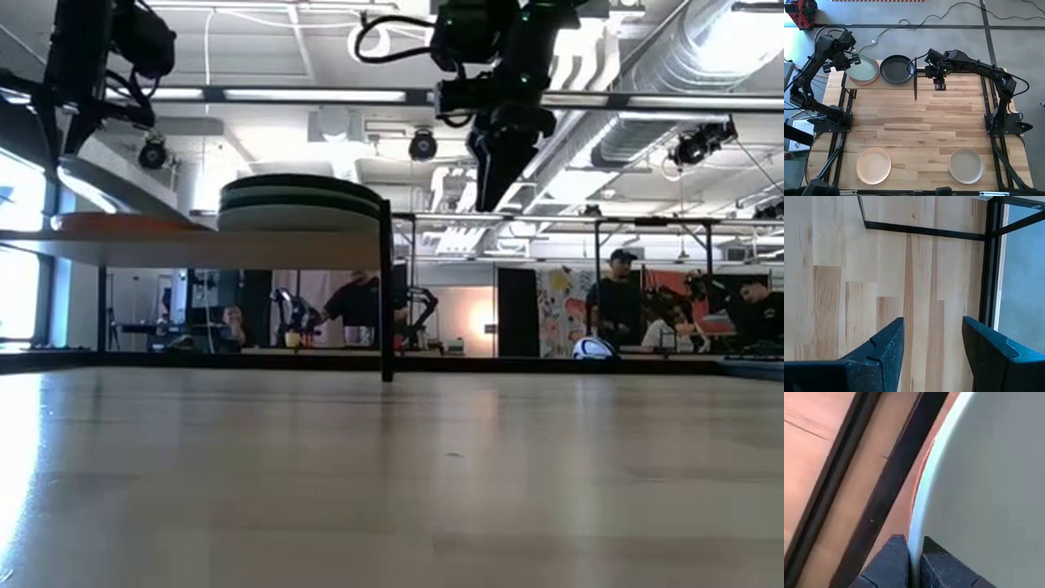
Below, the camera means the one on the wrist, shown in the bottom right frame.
Operator: Between the surface at (1022, 452) and the surface at (1037, 484), what's the distance? Answer in mm. A rough figure will do. Reply in plain English.
Robot: It's about 16 millimeters.
Operator: Between the surface at (1003, 423) and the surface at (837, 493), what's the distance? Answer in mm. A rough figure will do. Reply in plain English.
Robot: It's about 239 millimeters.
Operator: Between the surface at (995, 437) and the surface at (787, 419), what's the distance? Answer in mm. A rough figure will do. Reply in plain English.
Robot: It's about 267 millimeters.
Operator: Which would the camera see as farther away: the surface at (787, 419) or the surface at (1037, 484)? Reply in plain English.
Robot: I think the surface at (787, 419).
Operator: Along the viewing direction, how far away is the surface at (837, 493)? Answer in mm. A rough figure will do. Reply in plain English.
Robot: 330 millimeters or so.
Operator: Along the viewing direction, how far away is the surface at (1003, 423)? Answer in mm. A rough figure will do. Reply in plain English.
Robot: Its depth is about 120 millimeters.
Operator: From this vantage point, how far off is the surface at (995, 437)? Answer in mm. A rough figure will do. Reply in plain English.
Robot: It's 119 millimeters away.
